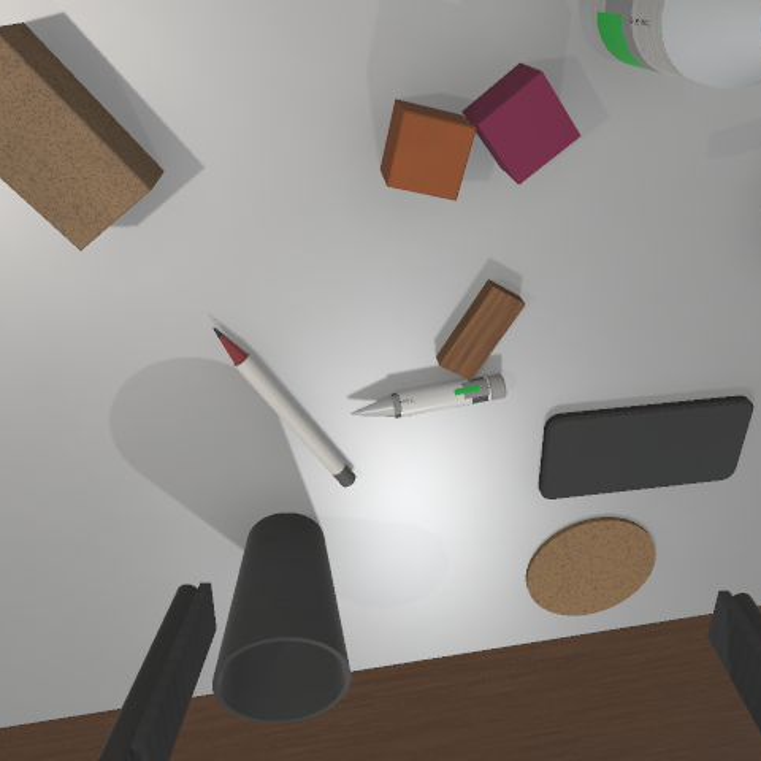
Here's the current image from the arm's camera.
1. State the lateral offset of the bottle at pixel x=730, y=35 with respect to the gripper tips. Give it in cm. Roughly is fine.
About 10 centimetres to the right.
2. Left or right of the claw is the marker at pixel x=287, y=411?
That's left.
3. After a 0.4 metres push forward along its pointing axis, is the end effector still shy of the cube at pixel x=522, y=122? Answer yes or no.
No
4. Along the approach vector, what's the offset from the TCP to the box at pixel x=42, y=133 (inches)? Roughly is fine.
It's 8 inches.
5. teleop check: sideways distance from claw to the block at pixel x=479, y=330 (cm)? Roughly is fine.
Should be 3 centimetres to the right.
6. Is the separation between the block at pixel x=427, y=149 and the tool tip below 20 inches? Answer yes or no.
Yes
